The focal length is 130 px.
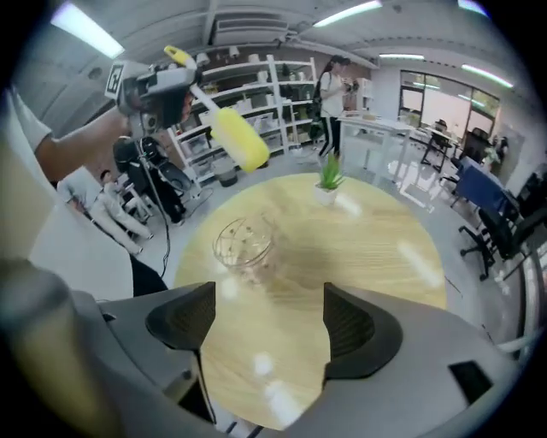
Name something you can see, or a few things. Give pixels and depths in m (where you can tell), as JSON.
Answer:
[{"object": "cup", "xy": [243, 241]}, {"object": "counter", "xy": [385, 249], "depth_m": 0.196}]

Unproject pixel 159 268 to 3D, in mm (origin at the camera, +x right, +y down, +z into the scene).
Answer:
(-1397, 599, 1269)

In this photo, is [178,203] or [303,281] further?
[178,203]

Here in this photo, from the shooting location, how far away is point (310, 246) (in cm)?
24.2

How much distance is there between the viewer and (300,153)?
2.624 metres

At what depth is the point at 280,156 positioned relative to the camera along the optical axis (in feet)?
8.669

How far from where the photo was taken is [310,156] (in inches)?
95.57

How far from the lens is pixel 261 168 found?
237.8 centimetres

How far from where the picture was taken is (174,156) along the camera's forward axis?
2.242 metres

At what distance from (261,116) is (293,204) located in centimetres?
238.8

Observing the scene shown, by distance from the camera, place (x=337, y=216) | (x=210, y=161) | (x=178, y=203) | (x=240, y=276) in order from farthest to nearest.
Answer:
(x=210, y=161), (x=178, y=203), (x=337, y=216), (x=240, y=276)

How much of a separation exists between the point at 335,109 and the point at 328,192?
5.669 ft

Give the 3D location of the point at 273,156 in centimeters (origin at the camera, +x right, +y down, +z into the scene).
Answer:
(4.5, -141.5, 271.7)

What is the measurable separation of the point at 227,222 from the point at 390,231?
389 mm

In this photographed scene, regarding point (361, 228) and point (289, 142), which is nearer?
point (361, 228)

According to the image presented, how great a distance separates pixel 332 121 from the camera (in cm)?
129.9

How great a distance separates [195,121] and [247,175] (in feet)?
4.397

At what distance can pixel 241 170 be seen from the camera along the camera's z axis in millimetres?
2491
